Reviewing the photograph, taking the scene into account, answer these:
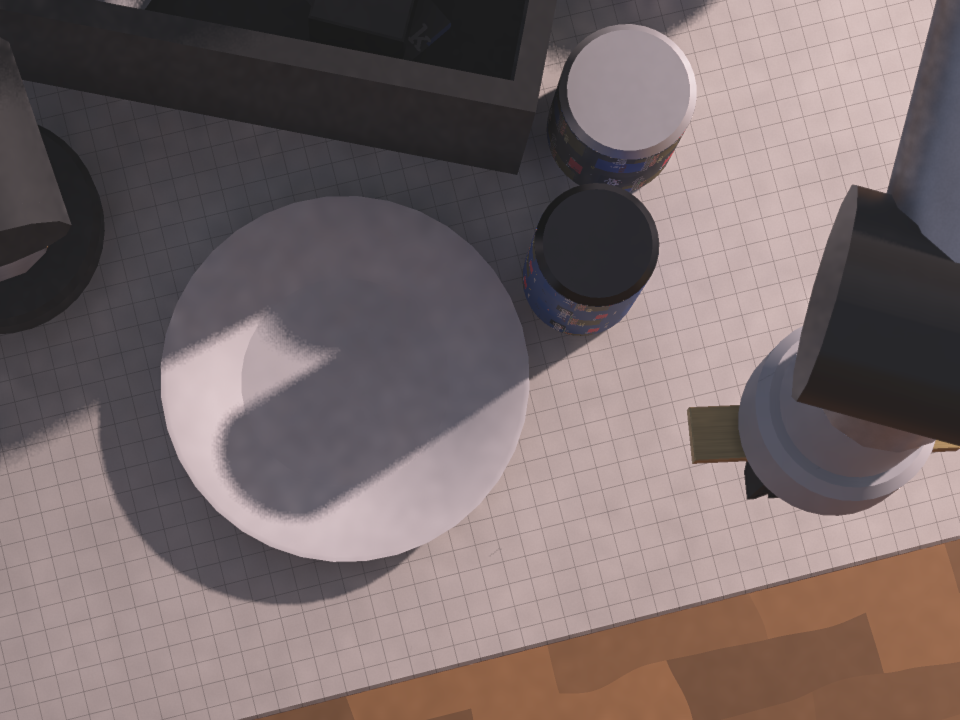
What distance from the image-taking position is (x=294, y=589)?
65.49 inches

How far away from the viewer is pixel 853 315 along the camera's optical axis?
1032mm

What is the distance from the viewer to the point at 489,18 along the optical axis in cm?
170.7

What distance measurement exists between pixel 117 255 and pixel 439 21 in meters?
0.226

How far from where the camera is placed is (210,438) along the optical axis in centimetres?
165.8

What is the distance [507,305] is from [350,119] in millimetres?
137

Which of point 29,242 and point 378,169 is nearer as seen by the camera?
point 29,242

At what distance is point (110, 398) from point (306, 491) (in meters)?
0.122

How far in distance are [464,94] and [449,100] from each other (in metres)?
0.013

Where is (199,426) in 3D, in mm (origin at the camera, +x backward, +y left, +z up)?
(-1657, 156, -37)

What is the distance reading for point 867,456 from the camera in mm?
1147

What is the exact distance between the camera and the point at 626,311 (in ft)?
5.422

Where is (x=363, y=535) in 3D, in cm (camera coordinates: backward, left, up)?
(-165.2, 6.4, -9.7)

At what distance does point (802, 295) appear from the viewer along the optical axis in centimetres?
169.7

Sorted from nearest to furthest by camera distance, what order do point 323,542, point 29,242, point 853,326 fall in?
point 853,326 → point 29,242 → point 323,542

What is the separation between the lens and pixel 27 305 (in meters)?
1.642

